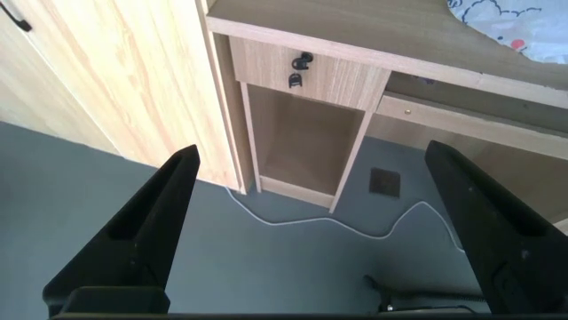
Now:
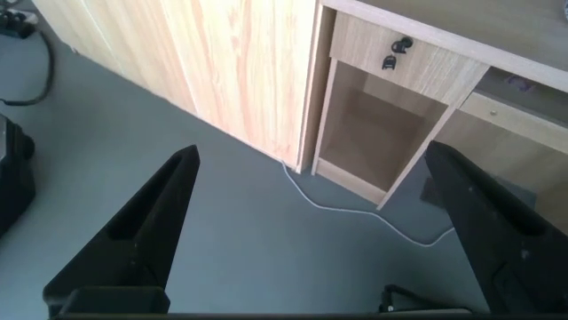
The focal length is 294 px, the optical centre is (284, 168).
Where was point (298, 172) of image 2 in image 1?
[244, 193]
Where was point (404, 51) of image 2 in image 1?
[306, 66]
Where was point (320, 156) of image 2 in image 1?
[261, 173]
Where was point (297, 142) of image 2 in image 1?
[232, 167]
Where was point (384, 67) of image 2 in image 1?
[292, 85]
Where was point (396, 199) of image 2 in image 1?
[345, 199]
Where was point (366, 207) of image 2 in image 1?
[319, 213]
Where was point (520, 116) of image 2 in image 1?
[432, 111]
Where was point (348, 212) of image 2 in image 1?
[302, 223]
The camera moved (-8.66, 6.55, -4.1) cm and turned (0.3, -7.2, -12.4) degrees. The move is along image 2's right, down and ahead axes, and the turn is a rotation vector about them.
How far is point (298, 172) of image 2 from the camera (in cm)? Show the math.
Same point in image 1: (244, 193)
Lens distortion: small
Without the rotation = (244, 193) rotated by (-0.3, 7.2, 12.4) degrees = (276, 189)
Disparity in x = 276 − 298 = -22 px
Pixels from centre = 276 − 284 = -8 px
Depth = (focal length × move right − pixels from centre × move ahead) ÷ disparity = (294 × (-8.66) − (-8) × (-4.1)) ÷ (-22) = (-2546.04 − 32.8) ÷ (-22) = -2578.84 ÷ (-22) = 117.2 cm
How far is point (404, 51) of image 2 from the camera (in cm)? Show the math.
Same point in image 1: (306, 66)
Lens distortion: small
Without the rotation = (306, 66) rotated by (-0.3, 7.2, 12.4) degrees = (365, 77)
Disparity in x = 365 − 404 = -39 px
Pixels from centre = 365 − 284 = 81 px
Depth = (focal length × move right − pixels from centre × move ahead) ÷ disparity = (294 × (-8.66) − 81 × (-4.1)) ÷ (-39) = (-2546.04 − (-332.1)) ÷ (-39) = -2213.94 ÷ (-39) = 56.8 cm
